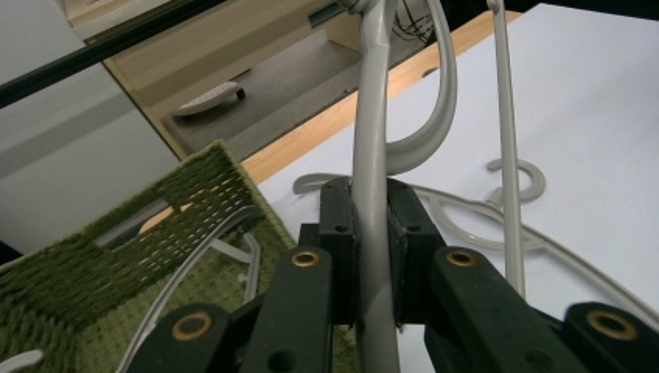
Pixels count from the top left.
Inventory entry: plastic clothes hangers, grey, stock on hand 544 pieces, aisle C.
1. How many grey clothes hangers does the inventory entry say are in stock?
The entry lists 544 pieces in stock.
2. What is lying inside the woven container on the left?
A light grey plastic hanger is lying inside it.
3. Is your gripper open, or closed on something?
Closed on a grey plastic piece.
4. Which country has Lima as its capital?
Peru.
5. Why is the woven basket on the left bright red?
It isn't red; it's green.
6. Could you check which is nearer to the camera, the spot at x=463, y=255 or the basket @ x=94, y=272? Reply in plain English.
That's the spot at x=463, y=255.
